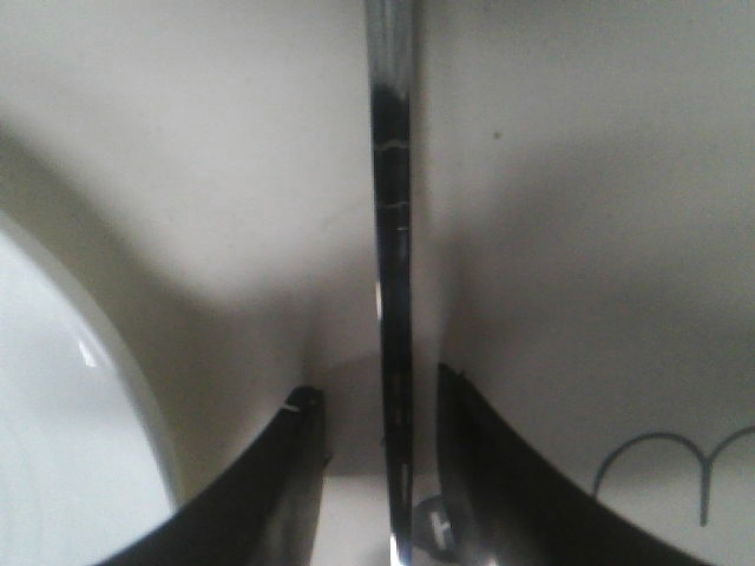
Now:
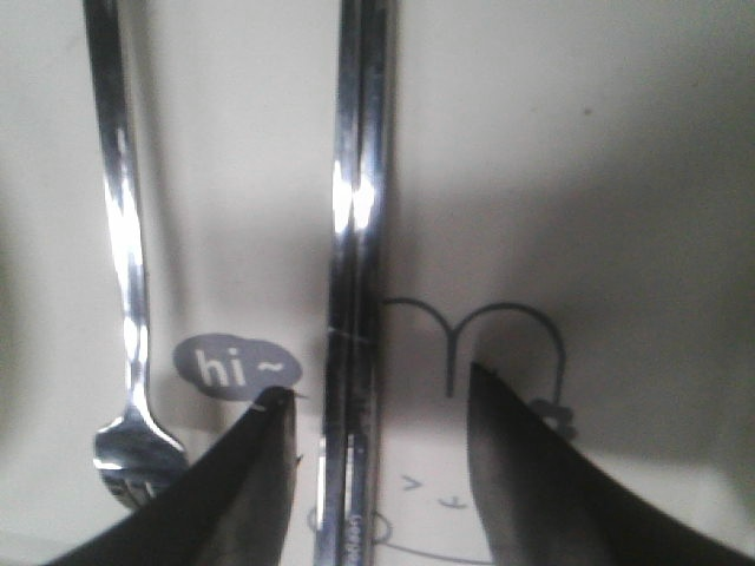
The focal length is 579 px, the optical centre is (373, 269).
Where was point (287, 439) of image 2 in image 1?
on the gripper
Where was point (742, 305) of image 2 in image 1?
out of view
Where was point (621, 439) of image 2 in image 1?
out of view
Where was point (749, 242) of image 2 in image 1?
out of view
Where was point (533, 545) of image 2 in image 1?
on the gripper
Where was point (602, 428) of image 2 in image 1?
out of view
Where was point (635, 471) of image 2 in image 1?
out of view
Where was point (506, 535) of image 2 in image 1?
on the gripper
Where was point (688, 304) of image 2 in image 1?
out of view
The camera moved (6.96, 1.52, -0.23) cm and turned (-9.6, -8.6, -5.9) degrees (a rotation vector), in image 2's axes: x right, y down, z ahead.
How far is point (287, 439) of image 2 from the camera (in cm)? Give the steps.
Match in image 1: it moves with the camera, so can't triangulate
Estimated depth ≈ 10.3 cm
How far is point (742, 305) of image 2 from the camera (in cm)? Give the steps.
Match in image 1: out of view, so can't triangulate
Estimated depth ≈ 10.8 cm
